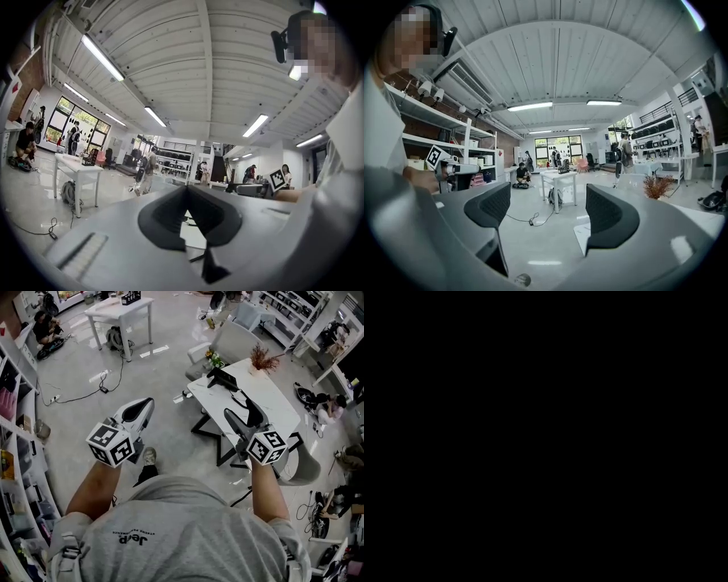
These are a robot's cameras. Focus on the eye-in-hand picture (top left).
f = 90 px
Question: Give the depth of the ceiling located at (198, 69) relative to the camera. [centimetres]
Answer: Roughly 127.0 centimetres.

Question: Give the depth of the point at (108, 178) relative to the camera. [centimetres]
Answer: Roughly 253.4 centimetres.

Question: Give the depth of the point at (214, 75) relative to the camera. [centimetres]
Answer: Roughly 131.5 centimetres.

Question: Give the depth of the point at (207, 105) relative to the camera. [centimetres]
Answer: Roughly 216.4 centimetres.

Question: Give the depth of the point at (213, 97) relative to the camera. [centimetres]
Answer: Roughly 187.2 centimetres.

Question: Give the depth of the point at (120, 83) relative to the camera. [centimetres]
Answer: Roughly 177.1 centimetres.

